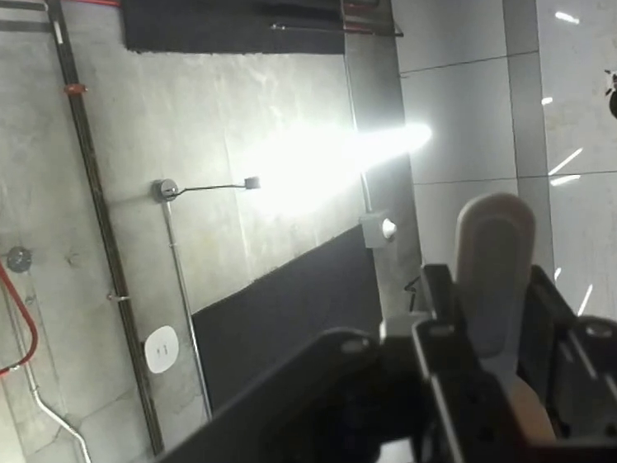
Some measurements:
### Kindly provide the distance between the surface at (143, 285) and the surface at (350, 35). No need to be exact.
287 cm

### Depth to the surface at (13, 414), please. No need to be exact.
330 cm

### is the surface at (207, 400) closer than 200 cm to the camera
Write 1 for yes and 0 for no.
0

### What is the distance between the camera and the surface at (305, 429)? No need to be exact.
10 cm

